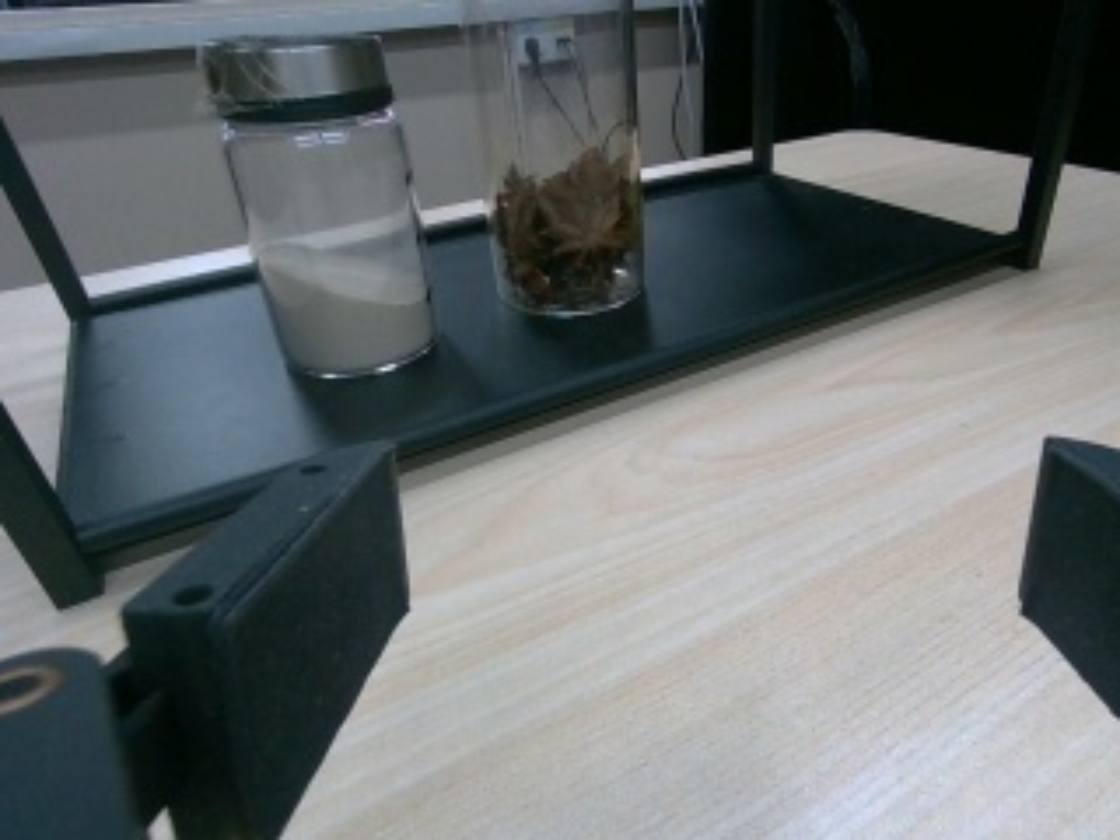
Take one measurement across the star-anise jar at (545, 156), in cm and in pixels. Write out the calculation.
True size: about 5.8 cm
Edges: (487, 159), (637, 152)
Apparent size = sqrt((637 - 487)^2 + (159 - 152)^2) = 150 px
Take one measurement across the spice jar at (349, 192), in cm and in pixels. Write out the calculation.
True size: about 5.5 cm
Edges: (245, 220), (411, 177)
Apparent size = sqrt((411 - 245)^2 + (220 - 177)^2) = 171 px
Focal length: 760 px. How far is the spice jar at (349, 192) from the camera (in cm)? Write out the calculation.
Distance from the camera = focal length * true size / apparent size = 760 * 5.5 / 171 = 24.4 cm
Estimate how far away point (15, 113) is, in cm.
120.7
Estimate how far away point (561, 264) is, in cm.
30.1
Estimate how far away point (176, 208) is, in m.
1.376
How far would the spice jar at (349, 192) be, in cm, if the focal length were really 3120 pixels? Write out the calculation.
Distance from the camera = focal length * true size / apparent size = 3120 * 5.5 / 171 = 100.4 cm
